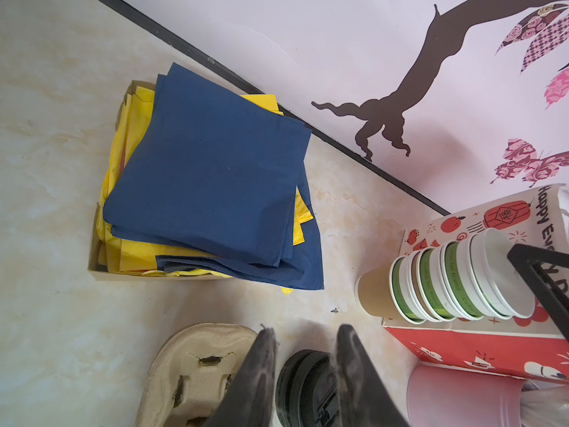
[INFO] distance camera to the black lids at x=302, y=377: 0.30 meters
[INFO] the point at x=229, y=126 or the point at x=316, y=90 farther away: the point at x=316, y=90
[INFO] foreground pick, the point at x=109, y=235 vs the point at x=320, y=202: the point at x=109, y=235
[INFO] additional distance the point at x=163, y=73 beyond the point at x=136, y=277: 0.14 meters
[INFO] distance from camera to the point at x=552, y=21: 0.30 meters
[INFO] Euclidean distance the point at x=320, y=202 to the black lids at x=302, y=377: 0.25 meters
